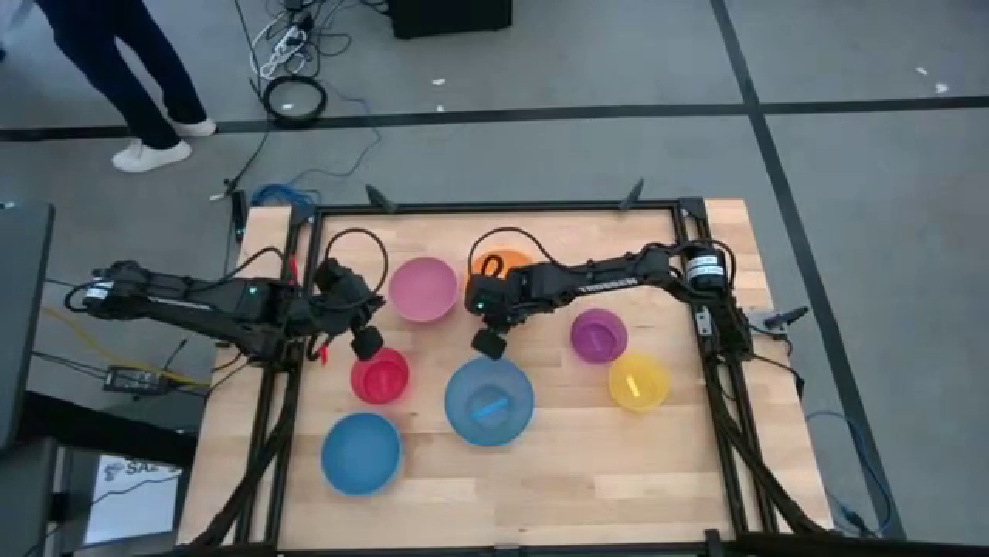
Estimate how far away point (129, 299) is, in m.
0.720
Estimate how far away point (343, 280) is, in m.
0.804
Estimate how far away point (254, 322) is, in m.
0.717
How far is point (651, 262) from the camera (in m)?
0.711
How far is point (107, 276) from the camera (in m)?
0.759
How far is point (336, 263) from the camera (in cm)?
86.8
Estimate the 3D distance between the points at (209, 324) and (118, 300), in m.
0.147
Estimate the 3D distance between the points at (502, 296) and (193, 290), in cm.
47.0
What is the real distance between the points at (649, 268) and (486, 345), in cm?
35.2
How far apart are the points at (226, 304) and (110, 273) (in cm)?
22.0
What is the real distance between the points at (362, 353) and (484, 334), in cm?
22.7
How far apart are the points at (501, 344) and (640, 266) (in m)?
0.327
